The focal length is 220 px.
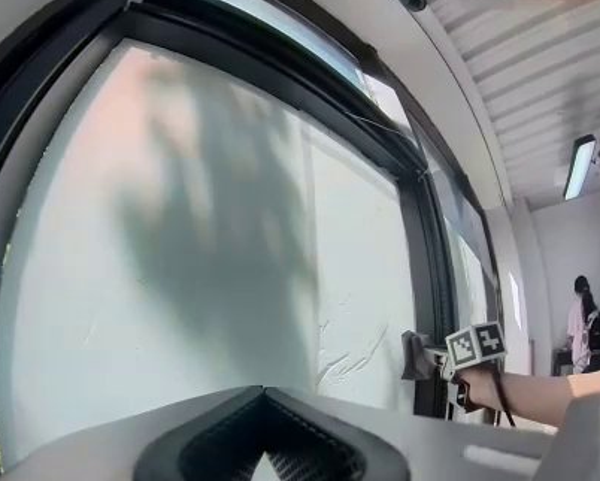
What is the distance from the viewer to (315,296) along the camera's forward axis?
0.359 meters

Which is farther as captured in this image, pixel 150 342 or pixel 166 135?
pixel 166 135

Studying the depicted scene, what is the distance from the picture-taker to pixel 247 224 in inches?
12.41

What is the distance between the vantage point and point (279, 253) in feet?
1.106

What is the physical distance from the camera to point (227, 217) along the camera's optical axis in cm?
29.8

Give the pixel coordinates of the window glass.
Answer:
(196,269)

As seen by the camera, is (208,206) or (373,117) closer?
(208,206)

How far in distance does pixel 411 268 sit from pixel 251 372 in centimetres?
55.3

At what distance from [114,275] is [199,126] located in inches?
10.01

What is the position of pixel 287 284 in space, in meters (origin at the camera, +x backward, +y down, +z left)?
(-0.328, 0.065, 0.018)

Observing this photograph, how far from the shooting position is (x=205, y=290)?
0.807ft

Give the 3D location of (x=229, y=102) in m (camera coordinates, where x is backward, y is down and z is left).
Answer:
(-0.371, -0.254, 0.118)

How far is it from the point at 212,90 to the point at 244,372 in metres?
0.460

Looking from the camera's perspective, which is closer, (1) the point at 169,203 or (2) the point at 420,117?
(1) the point at 169,203

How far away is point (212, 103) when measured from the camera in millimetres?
346

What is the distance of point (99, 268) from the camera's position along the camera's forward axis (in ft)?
0.578

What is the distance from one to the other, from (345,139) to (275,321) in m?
0.513

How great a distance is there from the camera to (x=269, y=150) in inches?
15.53
